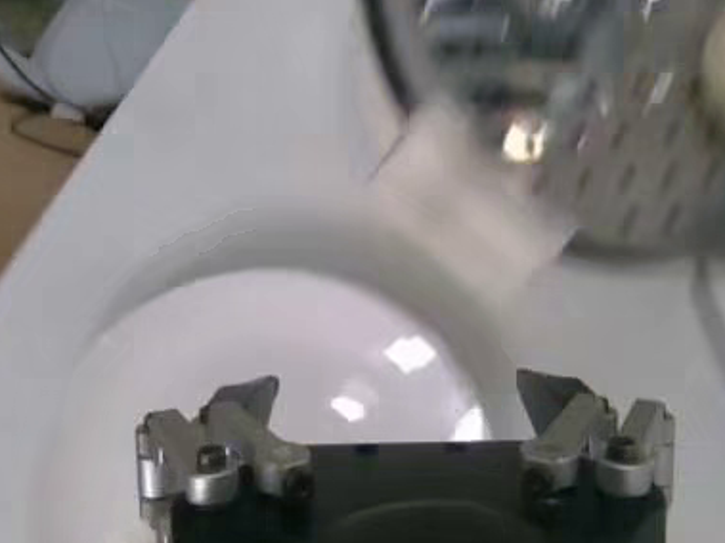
Query: Let me know whether the plate at pixel (x=324, y=329) is farther from the camera than 110 cm. Answer yes or no.
Result: no
Query: Let me know whether the steamer at pixel (x=685, y=64) is farther from the camera than 20 cm. Answer yes or no.
Result: yes
Query: Let me know whether pixel (x=628, y=194) is farther from the camera than 77 cm. Answer yes or no.
Result: no
